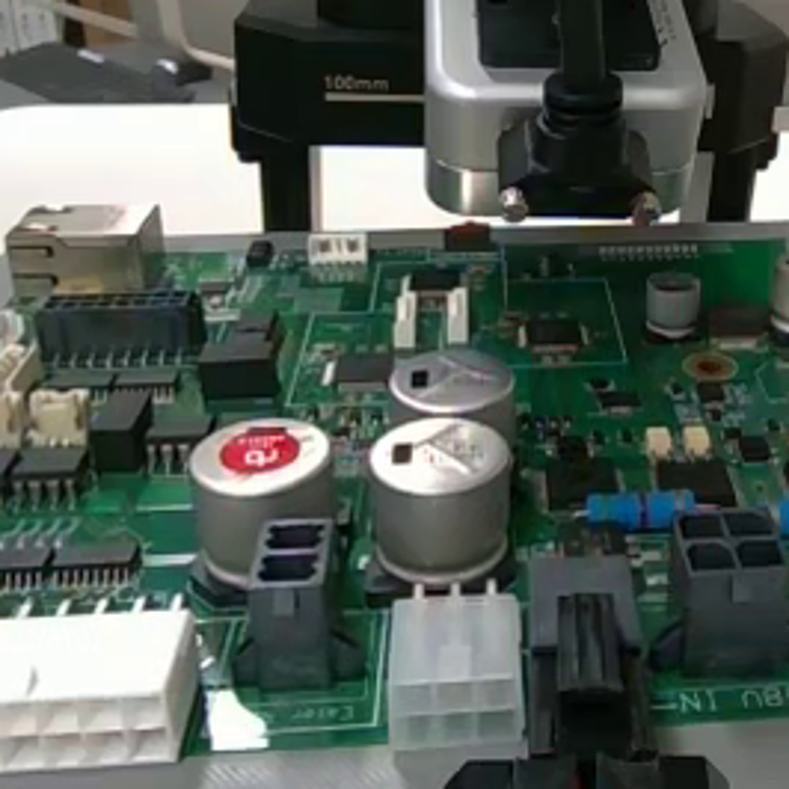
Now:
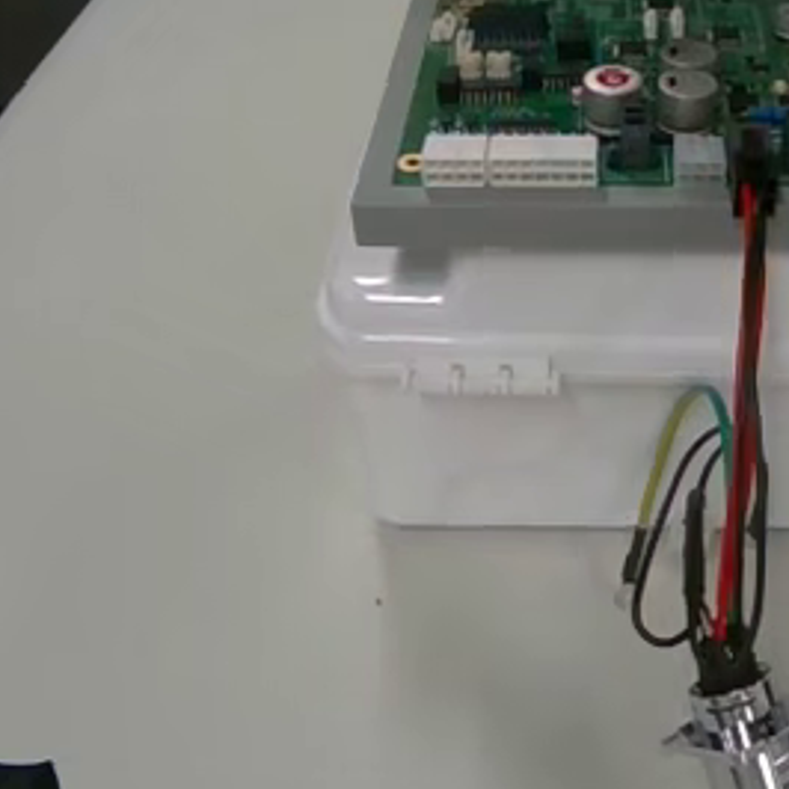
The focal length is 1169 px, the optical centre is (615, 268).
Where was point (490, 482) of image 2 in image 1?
out of view
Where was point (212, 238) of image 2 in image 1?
out of view
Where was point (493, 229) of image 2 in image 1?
out of view
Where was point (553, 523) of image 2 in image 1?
out of view
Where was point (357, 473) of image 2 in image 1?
out of view
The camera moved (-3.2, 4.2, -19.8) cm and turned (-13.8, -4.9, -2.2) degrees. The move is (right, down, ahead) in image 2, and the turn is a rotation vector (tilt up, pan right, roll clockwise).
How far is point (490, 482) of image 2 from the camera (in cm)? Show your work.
In image 1: out of view, so can't triangulate
Depth ≈ 40.4 cm
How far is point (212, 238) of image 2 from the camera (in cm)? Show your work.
In image 1: out of view, so can't triangulate
Depth ≈ 55.5 cm
